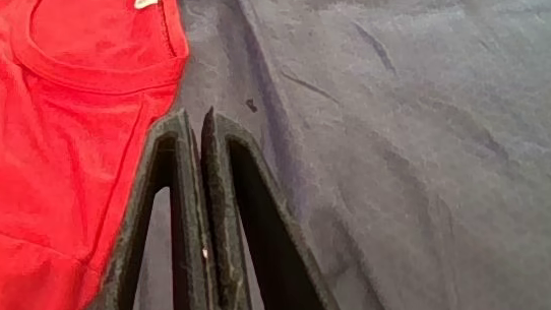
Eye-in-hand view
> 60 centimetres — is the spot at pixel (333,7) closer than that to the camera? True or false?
true
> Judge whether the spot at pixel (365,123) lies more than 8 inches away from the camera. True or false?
true
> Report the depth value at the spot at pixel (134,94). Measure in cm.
Its depth is about 34.0 centimetres.
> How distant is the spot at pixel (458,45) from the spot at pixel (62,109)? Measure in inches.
approx 9.4 inches
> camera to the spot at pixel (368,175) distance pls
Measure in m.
It's roughly 0.318 metres from the lens.
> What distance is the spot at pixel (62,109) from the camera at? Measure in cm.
The depth is 34.1 centimetres.
